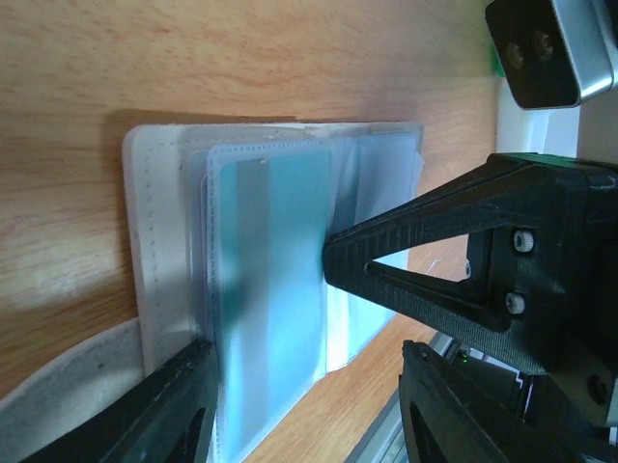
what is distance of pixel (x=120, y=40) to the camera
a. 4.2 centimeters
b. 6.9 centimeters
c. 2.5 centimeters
b
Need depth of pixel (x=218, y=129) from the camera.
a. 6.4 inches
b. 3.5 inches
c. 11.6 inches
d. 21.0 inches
b
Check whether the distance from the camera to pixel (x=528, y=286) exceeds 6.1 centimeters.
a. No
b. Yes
b
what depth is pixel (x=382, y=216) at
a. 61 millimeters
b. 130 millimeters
b
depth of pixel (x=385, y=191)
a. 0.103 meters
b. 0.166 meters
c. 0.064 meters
b
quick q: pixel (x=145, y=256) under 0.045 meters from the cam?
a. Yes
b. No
b
